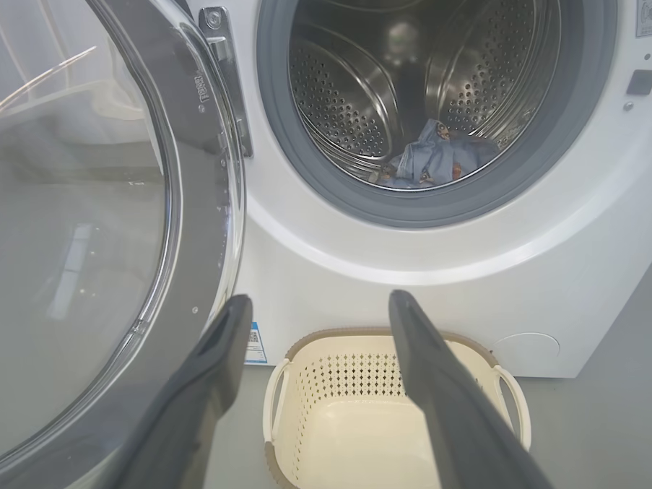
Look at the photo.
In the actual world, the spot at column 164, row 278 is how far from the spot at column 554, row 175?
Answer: 39.0 cm
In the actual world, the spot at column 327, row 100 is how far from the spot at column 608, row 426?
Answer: 67.4 cm
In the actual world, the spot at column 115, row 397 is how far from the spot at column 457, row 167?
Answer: 46.9 cm
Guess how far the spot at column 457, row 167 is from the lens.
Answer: 49.5 cm
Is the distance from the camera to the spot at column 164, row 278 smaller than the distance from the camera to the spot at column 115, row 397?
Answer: no
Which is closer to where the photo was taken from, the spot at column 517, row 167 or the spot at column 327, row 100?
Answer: the spot at column 517, row 167
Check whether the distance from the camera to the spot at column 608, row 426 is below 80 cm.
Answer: yes
